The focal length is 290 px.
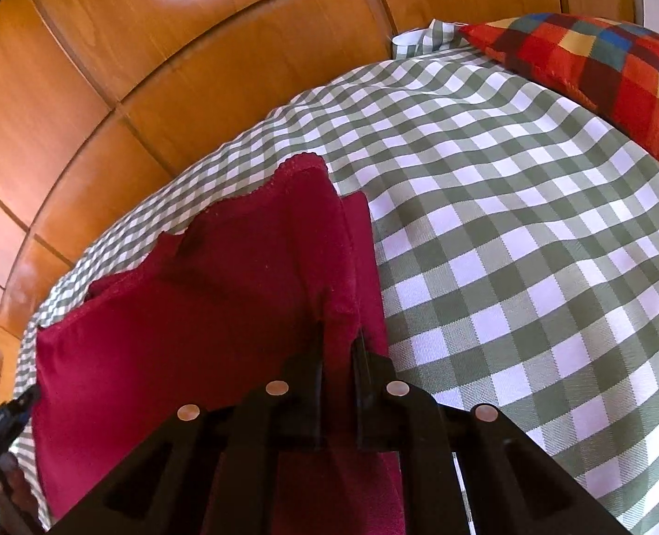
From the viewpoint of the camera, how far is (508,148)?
0.148 metres

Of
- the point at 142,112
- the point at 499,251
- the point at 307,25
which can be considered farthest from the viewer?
the point at 142,112

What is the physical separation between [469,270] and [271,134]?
0.231 meters

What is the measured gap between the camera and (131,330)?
0.511 ft

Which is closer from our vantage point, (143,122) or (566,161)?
(566,161)

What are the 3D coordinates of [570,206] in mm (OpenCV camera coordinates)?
(132, -33, 114)

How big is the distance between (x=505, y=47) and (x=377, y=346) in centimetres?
28.2

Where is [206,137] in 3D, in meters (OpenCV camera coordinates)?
(-0.182, -0.190, 0.363)

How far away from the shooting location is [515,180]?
0.138m

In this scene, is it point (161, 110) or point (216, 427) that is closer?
point (216, 427)

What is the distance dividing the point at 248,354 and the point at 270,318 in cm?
2.1

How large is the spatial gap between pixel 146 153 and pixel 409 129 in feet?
1.272

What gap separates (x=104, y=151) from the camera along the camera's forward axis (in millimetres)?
324

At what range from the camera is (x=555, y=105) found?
132 mm

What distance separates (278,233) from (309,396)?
0.292 feet

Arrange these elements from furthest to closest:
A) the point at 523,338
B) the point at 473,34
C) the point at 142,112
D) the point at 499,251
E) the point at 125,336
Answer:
the point at 142,112
the point at 473,34
the point at 125,336
the point at 499,251
the point at 523,338

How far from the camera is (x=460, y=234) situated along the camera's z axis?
0.130m

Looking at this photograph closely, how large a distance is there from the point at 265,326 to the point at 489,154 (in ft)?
0.548

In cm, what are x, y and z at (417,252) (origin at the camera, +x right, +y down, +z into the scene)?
(4.3, -0.7, 13.8)

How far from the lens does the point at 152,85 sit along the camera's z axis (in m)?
0.279

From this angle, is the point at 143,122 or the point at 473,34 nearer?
the point at 473,34

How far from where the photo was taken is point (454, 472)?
46 mm

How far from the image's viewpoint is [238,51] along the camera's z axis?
281 millimetres
